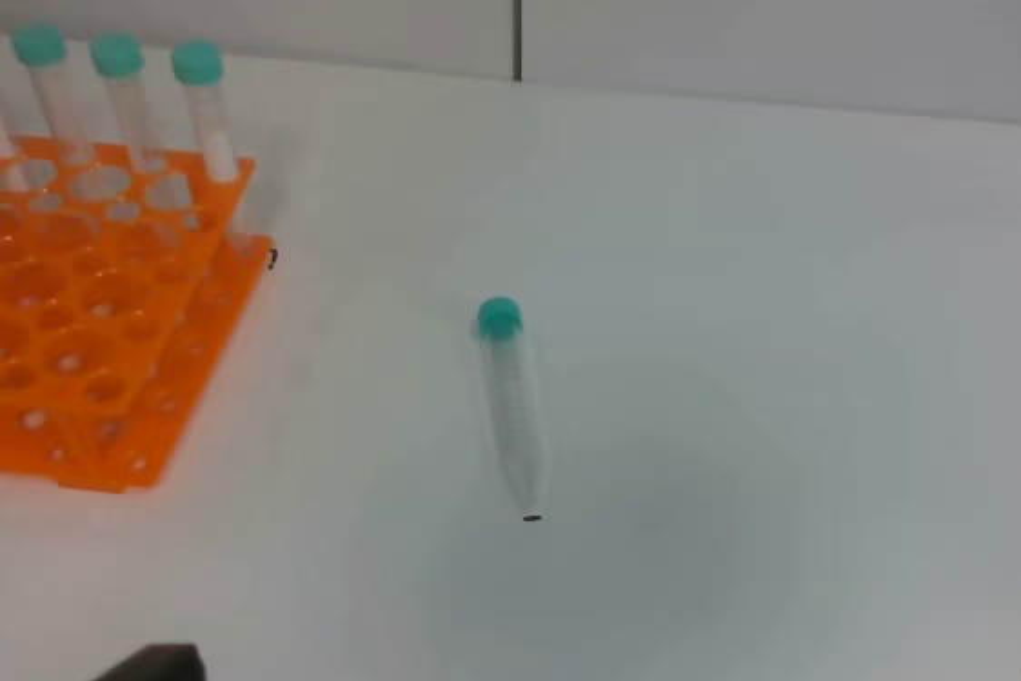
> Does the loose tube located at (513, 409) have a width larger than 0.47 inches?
Yes
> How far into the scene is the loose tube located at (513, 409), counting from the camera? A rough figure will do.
Approx. 20 inches
